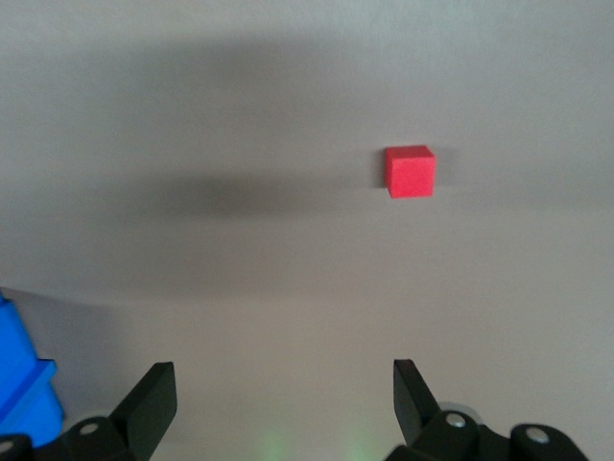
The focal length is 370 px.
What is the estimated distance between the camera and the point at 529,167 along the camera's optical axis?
328 mm

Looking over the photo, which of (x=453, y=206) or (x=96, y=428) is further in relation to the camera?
(x=453, y=206)

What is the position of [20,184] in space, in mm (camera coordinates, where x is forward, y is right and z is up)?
(358, -281, 46)

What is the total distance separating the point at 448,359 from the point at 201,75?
40.8 cm

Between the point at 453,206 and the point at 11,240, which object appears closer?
the point at 453,206

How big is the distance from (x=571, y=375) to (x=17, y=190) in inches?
25.62

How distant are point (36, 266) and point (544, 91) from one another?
52.5cm

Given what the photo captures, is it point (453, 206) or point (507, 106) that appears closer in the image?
point (507, 106)

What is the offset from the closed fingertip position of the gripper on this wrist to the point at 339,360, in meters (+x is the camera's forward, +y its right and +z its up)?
(0.291, 0.047, -0.098)

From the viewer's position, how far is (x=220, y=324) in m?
0.434

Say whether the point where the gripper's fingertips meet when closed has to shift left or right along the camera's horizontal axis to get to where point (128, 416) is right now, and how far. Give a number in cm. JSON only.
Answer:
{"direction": "left", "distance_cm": 4.5}

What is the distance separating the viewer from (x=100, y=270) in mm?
404

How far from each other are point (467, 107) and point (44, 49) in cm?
34.9

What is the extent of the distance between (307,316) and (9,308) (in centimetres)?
34.7

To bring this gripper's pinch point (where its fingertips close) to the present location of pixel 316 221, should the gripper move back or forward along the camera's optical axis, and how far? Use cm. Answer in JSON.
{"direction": "forward", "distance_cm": 20.0}

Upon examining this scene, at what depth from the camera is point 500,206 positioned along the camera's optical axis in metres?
0.347

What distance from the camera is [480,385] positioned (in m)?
0.466

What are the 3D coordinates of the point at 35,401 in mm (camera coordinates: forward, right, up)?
(469, -350, -216)

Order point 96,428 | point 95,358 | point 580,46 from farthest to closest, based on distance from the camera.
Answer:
point 95,358 > point 580,46 > point 96,428

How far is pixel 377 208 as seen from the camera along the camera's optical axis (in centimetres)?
35.5

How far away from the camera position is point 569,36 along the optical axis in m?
0.278

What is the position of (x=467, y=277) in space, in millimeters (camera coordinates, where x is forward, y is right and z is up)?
(387, 166, -47)

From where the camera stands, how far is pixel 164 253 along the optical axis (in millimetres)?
389

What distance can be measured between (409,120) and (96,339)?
0.440 m

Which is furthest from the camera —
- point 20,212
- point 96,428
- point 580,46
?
point 20,212

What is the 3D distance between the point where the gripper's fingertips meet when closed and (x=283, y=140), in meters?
0.215

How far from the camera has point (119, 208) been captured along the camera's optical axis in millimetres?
367
